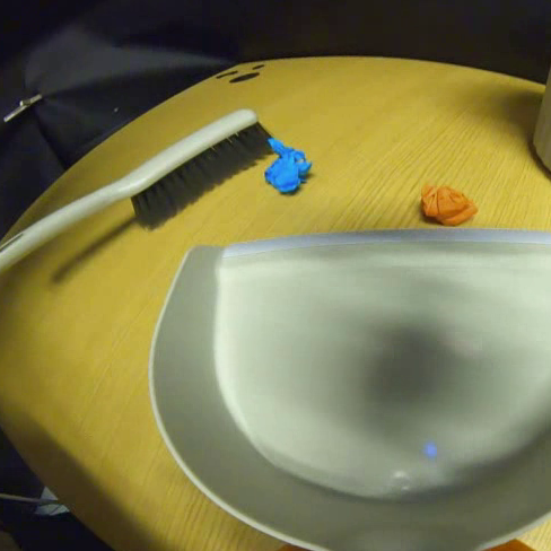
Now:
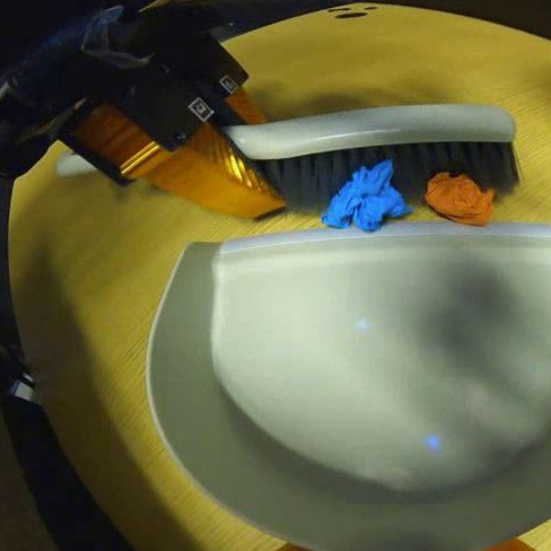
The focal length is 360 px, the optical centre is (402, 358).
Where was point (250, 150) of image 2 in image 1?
moved
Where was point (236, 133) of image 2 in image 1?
moved
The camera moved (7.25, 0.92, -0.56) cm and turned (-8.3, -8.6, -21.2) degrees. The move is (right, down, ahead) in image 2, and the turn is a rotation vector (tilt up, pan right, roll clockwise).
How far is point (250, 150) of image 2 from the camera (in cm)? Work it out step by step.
In image 1: it moved, so can't triangulate
Depth by eye ≈ 13.6 cm
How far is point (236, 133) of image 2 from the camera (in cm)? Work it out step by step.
In image 1: it moved, so can't triangulate
Depth by eye ≈ 13.1 cm
